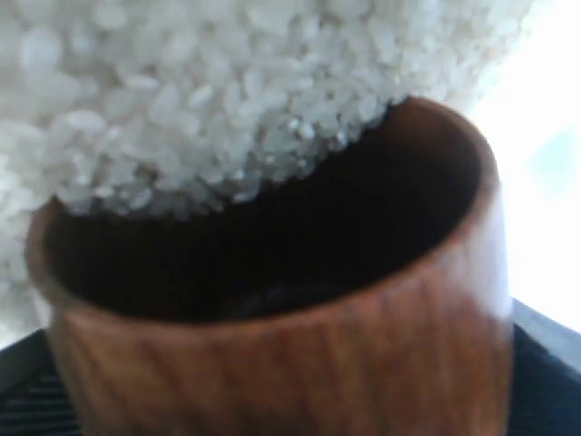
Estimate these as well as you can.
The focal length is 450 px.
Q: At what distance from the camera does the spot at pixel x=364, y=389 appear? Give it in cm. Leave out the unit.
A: 6.1
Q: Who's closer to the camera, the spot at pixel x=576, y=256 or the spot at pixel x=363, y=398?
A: spot at pixel x=363, y=398
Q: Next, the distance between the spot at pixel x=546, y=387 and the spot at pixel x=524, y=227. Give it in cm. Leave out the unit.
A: 52.7
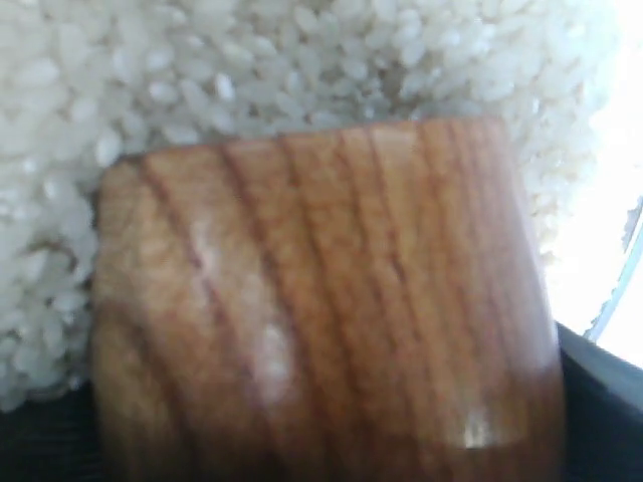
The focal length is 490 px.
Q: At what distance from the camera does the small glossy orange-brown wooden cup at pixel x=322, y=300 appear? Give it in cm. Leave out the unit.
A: 6.2
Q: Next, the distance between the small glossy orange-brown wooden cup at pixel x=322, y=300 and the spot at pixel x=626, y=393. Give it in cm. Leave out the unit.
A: 4.9
